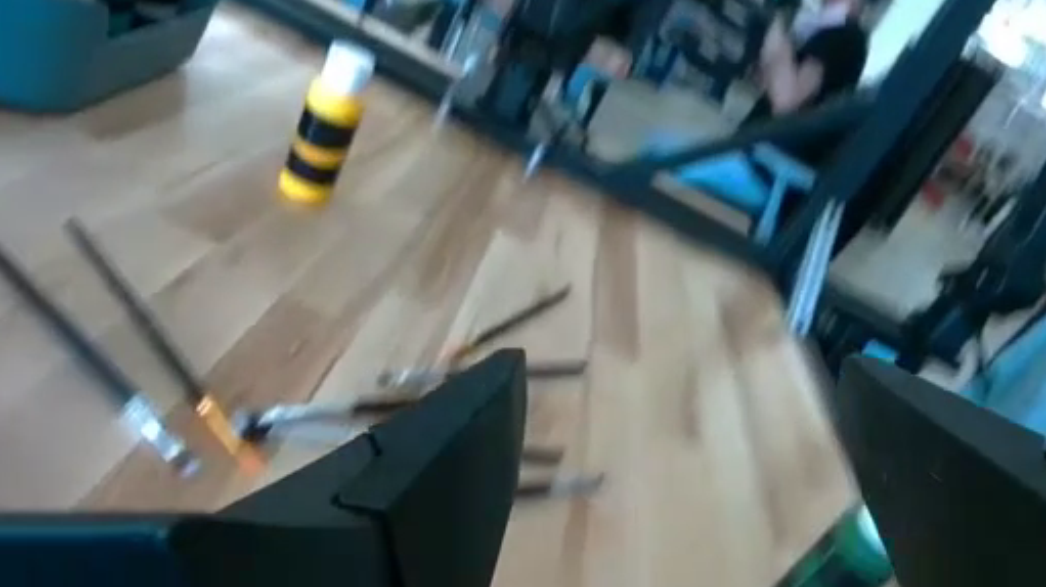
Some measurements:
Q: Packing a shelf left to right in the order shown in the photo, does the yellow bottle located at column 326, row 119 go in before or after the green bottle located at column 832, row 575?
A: Before
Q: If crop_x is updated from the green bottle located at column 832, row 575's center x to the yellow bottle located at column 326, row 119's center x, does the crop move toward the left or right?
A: Left
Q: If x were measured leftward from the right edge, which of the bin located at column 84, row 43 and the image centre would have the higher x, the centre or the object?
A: The object
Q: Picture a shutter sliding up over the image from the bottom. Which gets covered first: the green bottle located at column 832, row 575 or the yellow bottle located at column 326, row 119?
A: The green bottle
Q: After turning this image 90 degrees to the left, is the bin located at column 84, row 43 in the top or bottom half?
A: Bottom
